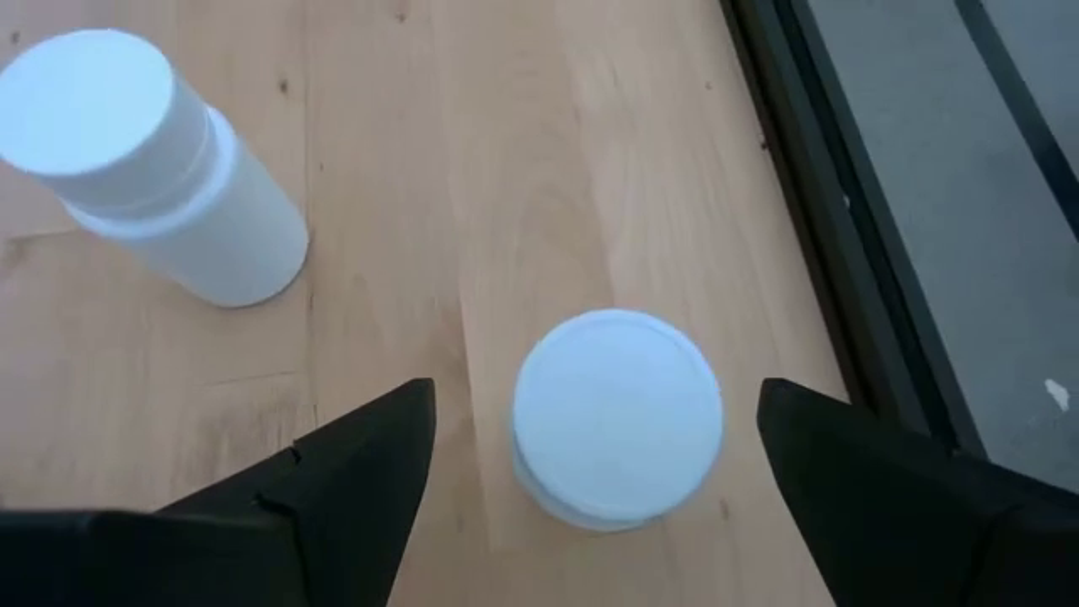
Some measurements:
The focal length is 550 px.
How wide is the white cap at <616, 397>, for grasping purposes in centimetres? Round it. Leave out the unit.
4
